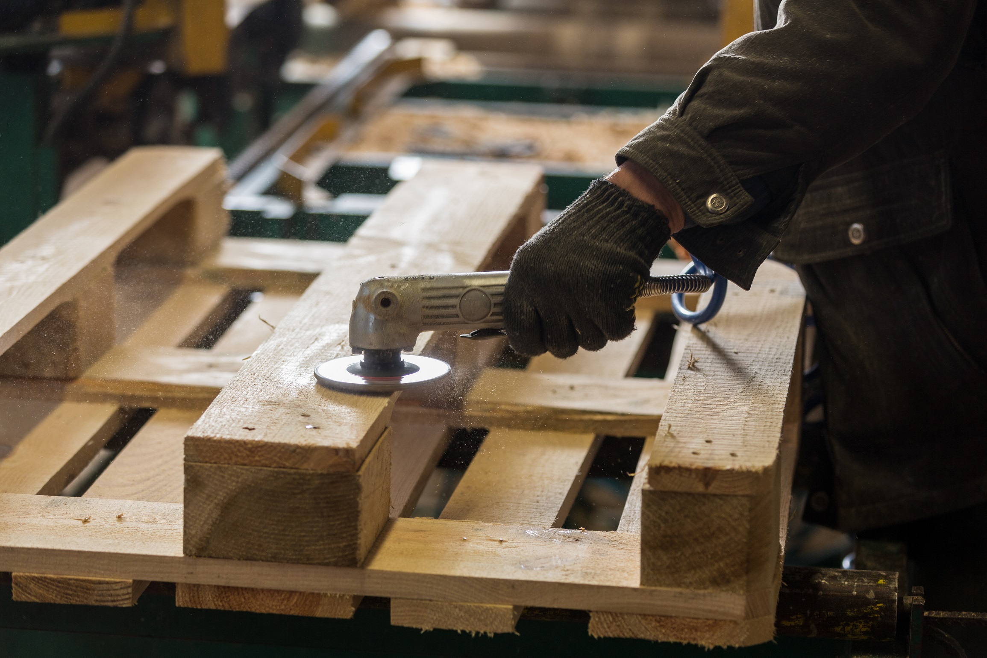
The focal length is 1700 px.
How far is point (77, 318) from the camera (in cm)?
181.6
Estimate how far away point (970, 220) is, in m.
1.762
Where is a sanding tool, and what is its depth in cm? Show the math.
Location: (457, 312)
Edges: (315, 371), (721, 276)
Apparent size = √((721 - 315)² + (371 - 276)²) = 417 px
Real size ≈ 37.4 cm
Depth = focal length × real size / apparent size = 1700 × 37.4 / 417 = 152.5 cm
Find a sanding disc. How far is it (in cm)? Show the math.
Location: (379, 384)
Edges: (315, 377), (448, 372)
Apparent size = √((448 - 315)² + (377 - 372)²) = 133 px
Real size ≈ 12.1 cm
Depth = focal length × real size / apparent size = 1700 × 12.1 / 133 = 154.7 cm
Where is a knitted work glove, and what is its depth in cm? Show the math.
Location: (583, 274)
Edges: (519, 353), (641, 201)
Apparent size = √((641 - 519)² + (353 - 201)²) = 195 px
Real size ≈ 16.9 cm
Depth = focal length × real size / apparent size = 1700 × 16.9 / 195 = 147.3 cm
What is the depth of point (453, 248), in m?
1.916
